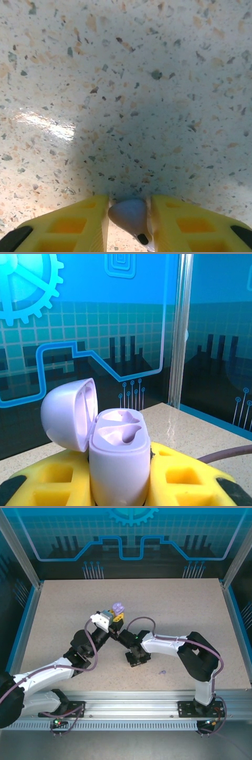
Depth check: which is nearer the camera, the open lilac charging case at (120, 461) or the surface at (47, 320)?
=> the open lilac charging case at (120, 461)
How far away from the viewer does the surface at (21, 457) sit? Round it.
=> approx. 54 centimetres
Quick one: depth of the surface at (24, 368)? Round it.
=> approx. 52 centimetres
Estimate how far from the lens the surface at (81, 472) is. Round it.
=> approx. 6 centimetres
Give me the depth of the surface at (77, 358). Round it.
=> approx. 60 centimetres
How much distance separates the camera from the surface at (185, 274)? Round it.
=> approx. 75 centimetres
